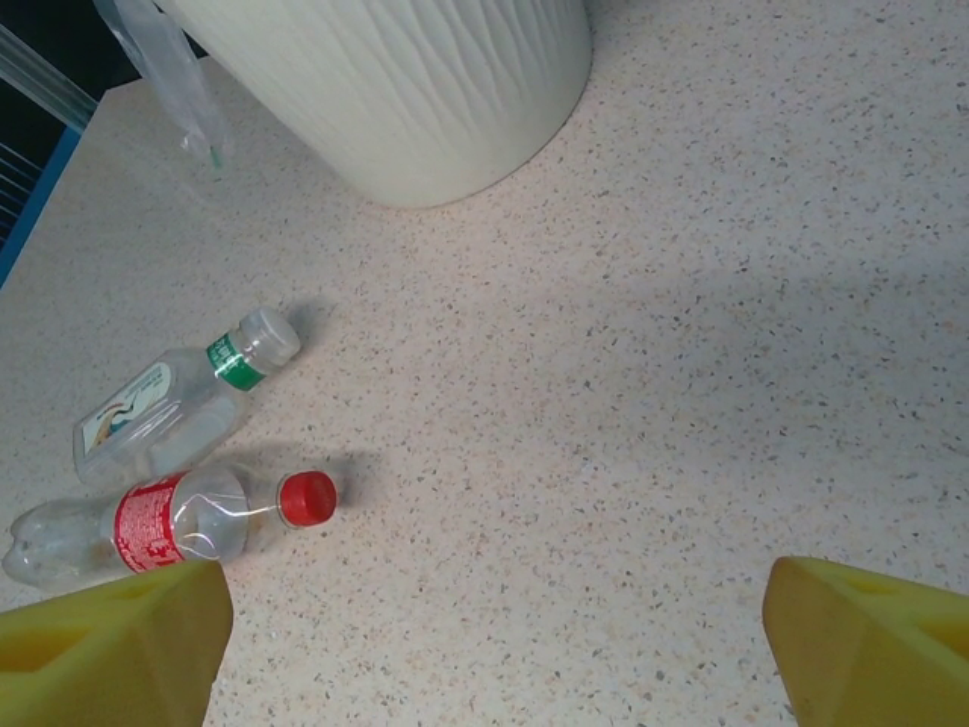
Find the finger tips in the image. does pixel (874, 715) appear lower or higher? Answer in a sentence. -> Pixel (874, 715) is lower in the image.
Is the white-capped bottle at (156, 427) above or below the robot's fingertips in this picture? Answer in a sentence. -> The white-capped bottle at (156, 427) appears above the robot's fingertips in the picture.
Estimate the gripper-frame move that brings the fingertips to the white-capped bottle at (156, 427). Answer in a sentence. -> In the tool frame, the offset from the fingertips to the white-capped bottle at (156, 427) is 21.9 cm left, 13.3 cm down and 26.0 cm forward.
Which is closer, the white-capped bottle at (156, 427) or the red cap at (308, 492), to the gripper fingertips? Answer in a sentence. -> Relative to the fingertips, the closer of the white-capped bottle at (156, 427) and the red cap at (308, 492) is the red cap.
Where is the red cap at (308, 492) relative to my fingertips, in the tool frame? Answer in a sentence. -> In gripper coordinates, the offset from the fingertips to the red cap at (308, 492) is 10.0 cm left, 13.2 cm down and 19.2 cm forward.
